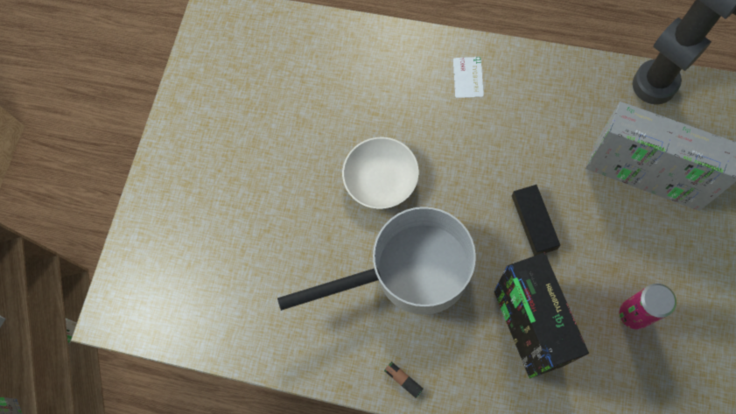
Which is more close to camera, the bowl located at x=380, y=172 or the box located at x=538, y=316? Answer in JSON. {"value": "box"}
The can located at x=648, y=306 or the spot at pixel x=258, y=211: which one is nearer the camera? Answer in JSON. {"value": "can located at x=648, y=306"}
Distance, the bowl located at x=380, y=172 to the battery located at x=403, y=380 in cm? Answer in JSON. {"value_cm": 38}
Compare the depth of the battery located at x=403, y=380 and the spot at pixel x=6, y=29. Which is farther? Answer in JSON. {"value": "spot at pixel x=6, y=29"}
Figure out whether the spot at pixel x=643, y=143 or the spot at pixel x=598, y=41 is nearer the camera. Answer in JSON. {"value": "spot at pixel x=643, y=143"}
